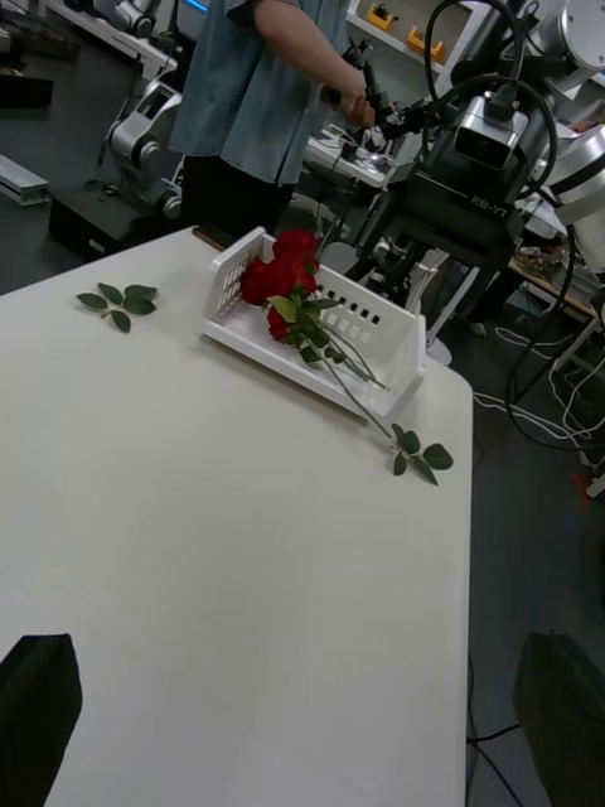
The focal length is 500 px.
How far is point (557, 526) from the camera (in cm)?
227.1
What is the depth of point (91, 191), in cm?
238.0
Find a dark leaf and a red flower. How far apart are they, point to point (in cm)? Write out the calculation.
Dark leaf: at (437, 458), depth ≈ 81.2 cm
Red flower: at (277, 325), depth ≈ 84.6 cm
Difference in the image plane ≈ 34.5 cm
Depth difference = 84.6 - 81.2 = 3.4 cm
Straight-line distance = √(difference in the image plane² + depth difference²) = √(34.5² + 3.4²) = 34.7 cm
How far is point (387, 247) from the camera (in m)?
1.37
